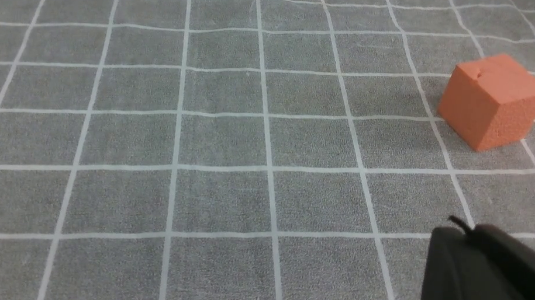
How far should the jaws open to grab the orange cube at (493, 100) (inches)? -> 2.2in
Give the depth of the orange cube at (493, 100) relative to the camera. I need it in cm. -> 26.6cm
